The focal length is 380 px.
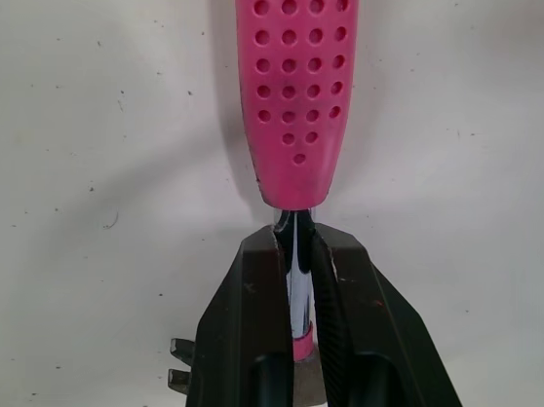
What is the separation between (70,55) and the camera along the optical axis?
0.259ft

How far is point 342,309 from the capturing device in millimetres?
64

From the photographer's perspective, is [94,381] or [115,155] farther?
[94,381]

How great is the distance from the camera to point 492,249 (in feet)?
0.354

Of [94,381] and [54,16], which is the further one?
[94,381]

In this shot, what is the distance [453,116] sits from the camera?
0.292 ft

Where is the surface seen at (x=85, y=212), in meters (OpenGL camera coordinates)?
(-0.048, -0.002, -0.095)

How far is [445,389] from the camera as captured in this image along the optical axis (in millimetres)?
56

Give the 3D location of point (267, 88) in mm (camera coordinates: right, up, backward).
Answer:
(-1, 22, -74)

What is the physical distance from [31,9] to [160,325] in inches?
3.37

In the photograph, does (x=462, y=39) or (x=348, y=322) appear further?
(x=462, y=39)

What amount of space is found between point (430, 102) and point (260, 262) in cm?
5.3

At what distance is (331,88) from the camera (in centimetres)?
7.4

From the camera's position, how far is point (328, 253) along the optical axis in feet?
0.254

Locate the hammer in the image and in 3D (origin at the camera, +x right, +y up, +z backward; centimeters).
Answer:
(295, 79), at (0.4, 2.3, -7.1)

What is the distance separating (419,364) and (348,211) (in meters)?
0.046

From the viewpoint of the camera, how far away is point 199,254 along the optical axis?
0.105 meters
